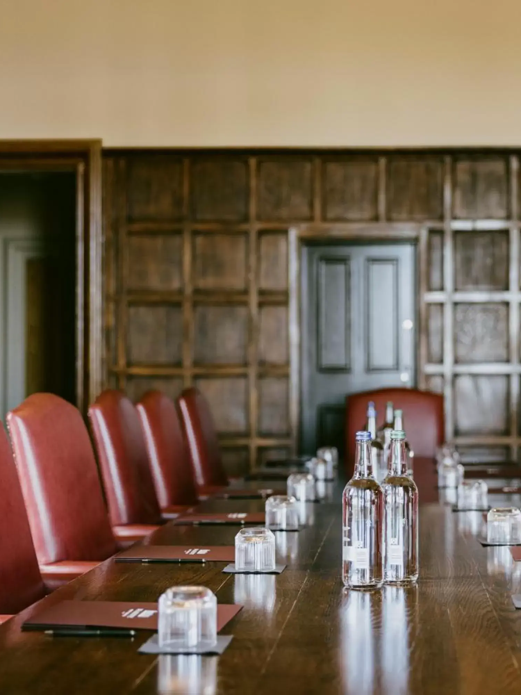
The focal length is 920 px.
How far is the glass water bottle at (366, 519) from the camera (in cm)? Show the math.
Edges: (363, 431), (363, 587)
True size ≈ 28.3 cm
Size in the image = 587 − 431 = 156 px
Depth = focal length × true size ÷ size in the image = 920 × 28.3 ÷ 156 = 166.9 cm
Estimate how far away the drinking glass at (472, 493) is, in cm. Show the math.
Edges: (456, 495), (487, 495)
True size ≈ 9.2 cm
Size in the image = 487 − 456 = 31 px
Depth = focal length × true size ÷ size in the image = 920 × 9.2 ÷ 31 = 273.0 cm
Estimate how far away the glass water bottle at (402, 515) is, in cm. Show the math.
Edges: (398, 429), (402, 582)
True size ≈ 28.6 cm
Size in the image = √((402 − 398)² + (582 − 429)²) = 153 px
Depth = focal length × true size ÷ size in the image = 920 × 28.6 ÷ 153 = 172.0 cm
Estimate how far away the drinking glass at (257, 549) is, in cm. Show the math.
Edges: (254, 527), (254, 572)
True size ≈ 9.0 cm
Size in the image = 572 − 527 = 45 px
Depth = focal length × true size ÷ size in the image = 920 × 9.0 ÷ 45 = 184.0 cm
